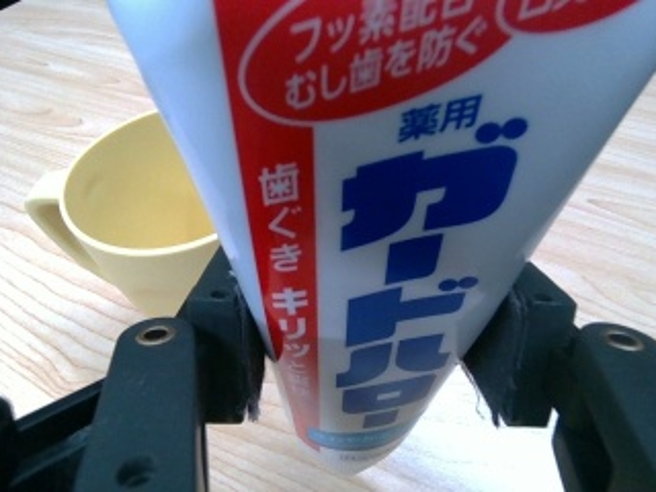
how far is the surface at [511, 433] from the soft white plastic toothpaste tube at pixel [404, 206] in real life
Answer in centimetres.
18.0 centimetres
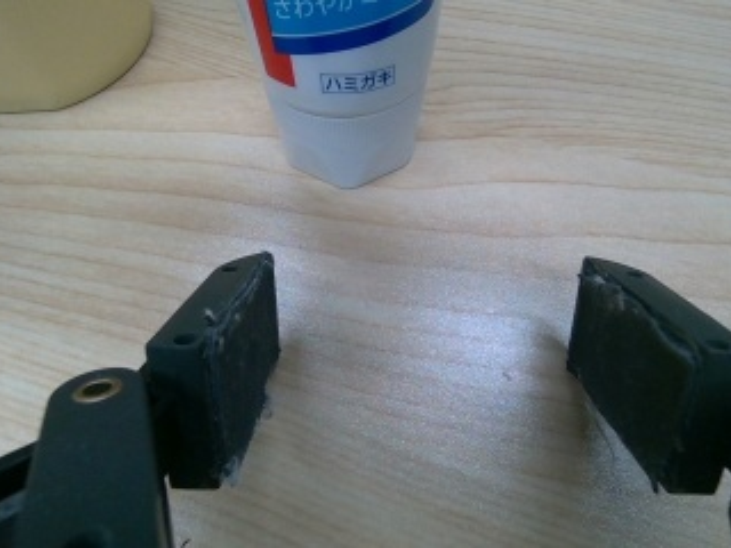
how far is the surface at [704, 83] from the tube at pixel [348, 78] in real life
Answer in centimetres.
11.7 centimetres
